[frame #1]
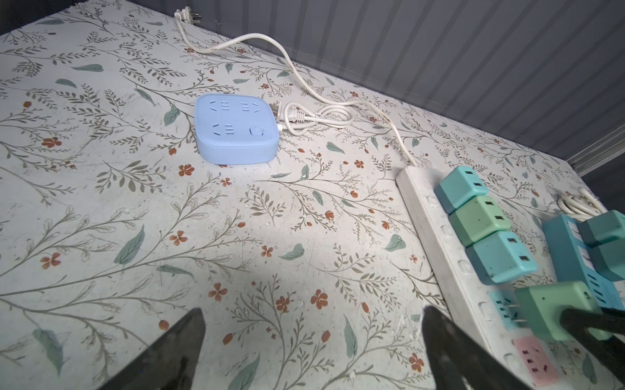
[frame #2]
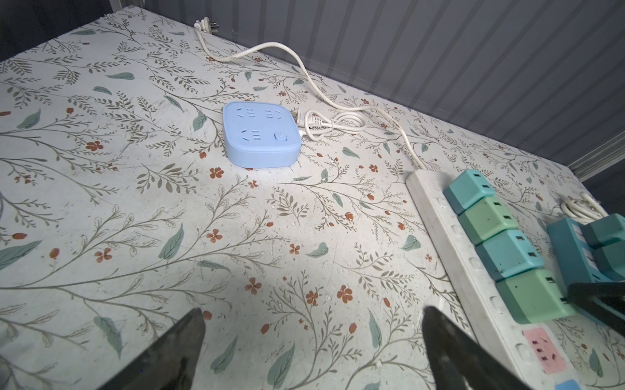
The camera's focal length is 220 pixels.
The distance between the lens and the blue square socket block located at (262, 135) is 11.1 inches.
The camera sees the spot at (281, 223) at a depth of 10.0 inches.
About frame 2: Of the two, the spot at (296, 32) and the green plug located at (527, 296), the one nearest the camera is the green plug located at (527, 296).
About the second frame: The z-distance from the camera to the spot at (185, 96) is 12.9 inches.
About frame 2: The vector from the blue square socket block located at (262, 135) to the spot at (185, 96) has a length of 5.8 inches.
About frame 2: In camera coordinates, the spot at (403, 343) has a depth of 8.5 inches.
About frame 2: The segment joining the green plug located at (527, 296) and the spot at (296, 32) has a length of 22.2 inches.
